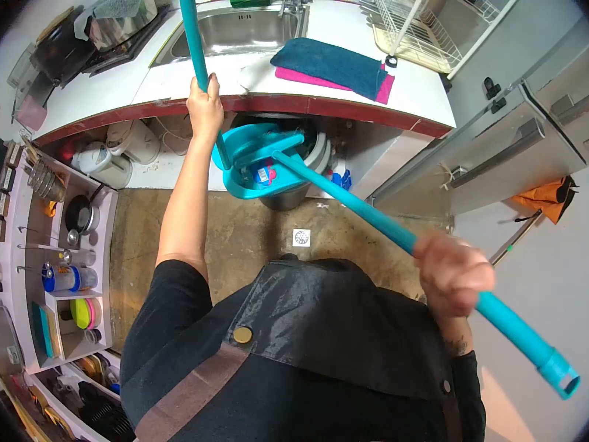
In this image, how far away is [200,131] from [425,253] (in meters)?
0.344

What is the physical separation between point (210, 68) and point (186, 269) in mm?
484

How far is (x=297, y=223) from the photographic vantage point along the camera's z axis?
4.273 feet

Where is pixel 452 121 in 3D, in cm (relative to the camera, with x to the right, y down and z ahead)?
(41.3, -26.3, 44.9)

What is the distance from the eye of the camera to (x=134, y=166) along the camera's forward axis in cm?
124.4

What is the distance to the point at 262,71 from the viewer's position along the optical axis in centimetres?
44.7

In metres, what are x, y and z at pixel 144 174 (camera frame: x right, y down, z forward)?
(-0.987, -0.302, 1.240)

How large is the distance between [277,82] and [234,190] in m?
0.288

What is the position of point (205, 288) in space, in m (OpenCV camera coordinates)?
(-0.114, 0.086, 0.267)

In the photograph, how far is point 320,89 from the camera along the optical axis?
445 millimetres

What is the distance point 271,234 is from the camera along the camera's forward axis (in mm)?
1281

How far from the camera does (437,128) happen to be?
483 millimetres

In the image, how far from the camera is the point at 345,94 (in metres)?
0.446

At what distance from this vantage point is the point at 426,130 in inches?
19.79

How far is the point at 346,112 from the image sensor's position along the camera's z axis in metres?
0.488
